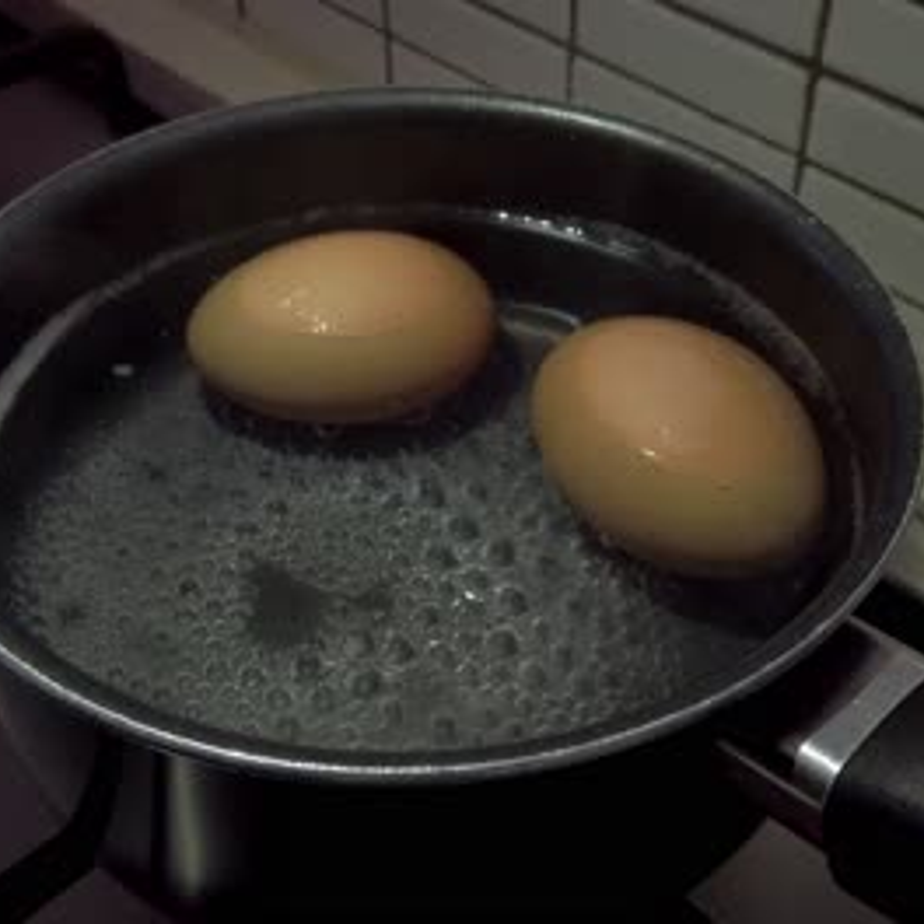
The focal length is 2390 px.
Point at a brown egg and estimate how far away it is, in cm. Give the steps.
Pixel: (344, 327)
Edge pixels: (187, 341), (491, 313)
Span in pixels = √((491 − 187)² + (341 − 313)²) = 305 px
Physical span ≈ 6.5 cm
Distance = focal length × physical span / span in pixels = 2390 × 6.5 / 305 = 50.9 cm
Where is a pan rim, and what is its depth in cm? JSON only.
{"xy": [372, 761], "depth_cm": 39.2}
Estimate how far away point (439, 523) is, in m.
0.504
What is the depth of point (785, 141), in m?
0.513
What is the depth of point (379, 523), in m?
0.504
